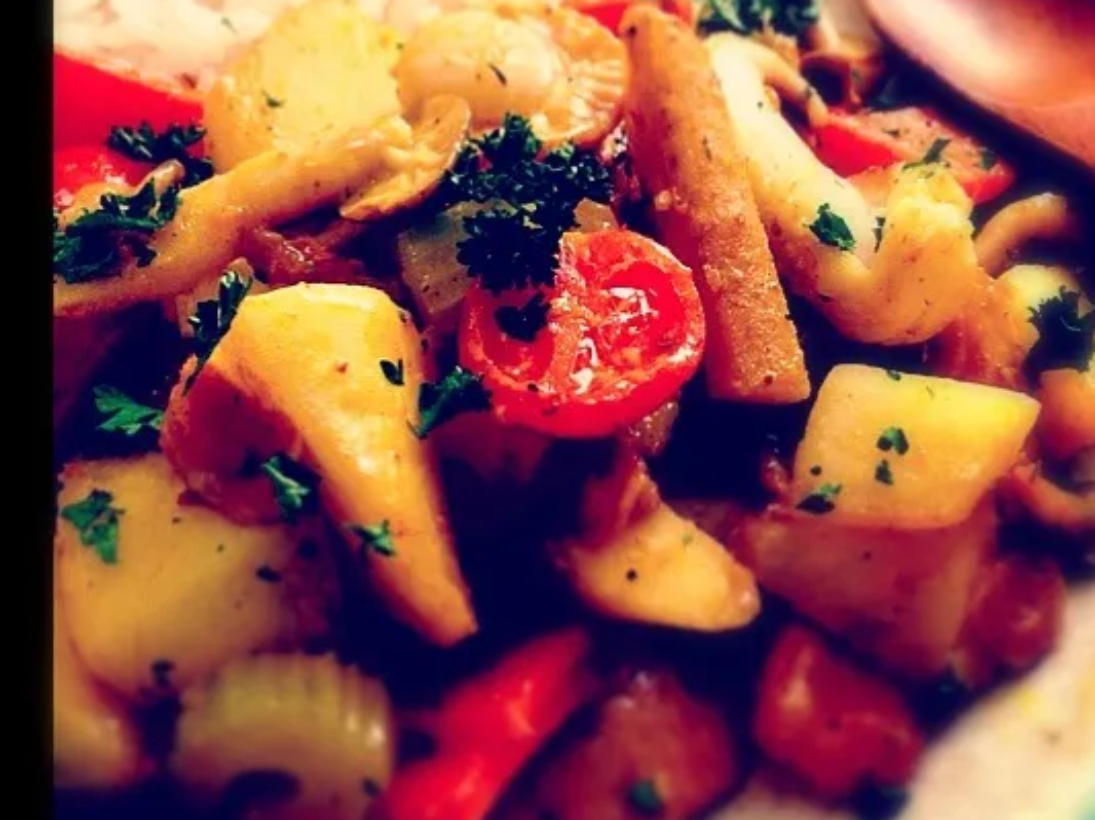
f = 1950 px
> Where along the depth axis is the halved cherry tomato at (592, 338), counting from the camera, in inches?
About 8.7 inches
> What is the Euclidean distance between the wooden spoon at (1042, 19) and the halved cherry tomato at (592, 338), in inches?
About 4.0 inches
> From the camera, how far is the wooden spoon at (1042, 19), in inches?
About 11.3 inches
